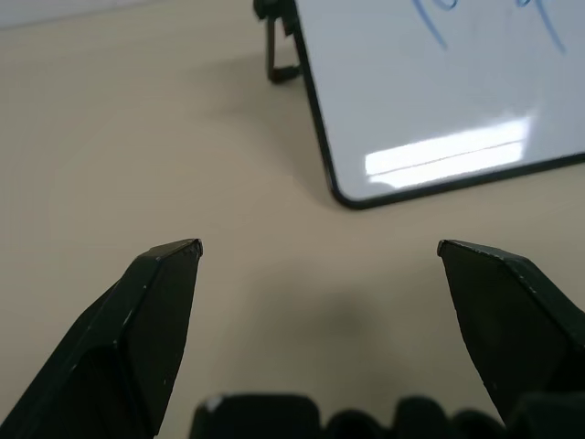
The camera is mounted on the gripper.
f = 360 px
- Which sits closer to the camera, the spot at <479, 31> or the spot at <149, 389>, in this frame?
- The spot at <149, 389>.
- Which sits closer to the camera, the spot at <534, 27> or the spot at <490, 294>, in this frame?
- The spot at <490, 294>.
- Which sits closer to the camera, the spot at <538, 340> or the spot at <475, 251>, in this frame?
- The spot at <538, 340>.
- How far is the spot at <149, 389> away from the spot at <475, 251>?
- 3.0 inches.
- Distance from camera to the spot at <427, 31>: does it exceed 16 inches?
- No.
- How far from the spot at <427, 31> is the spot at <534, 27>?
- 2.1 inches.
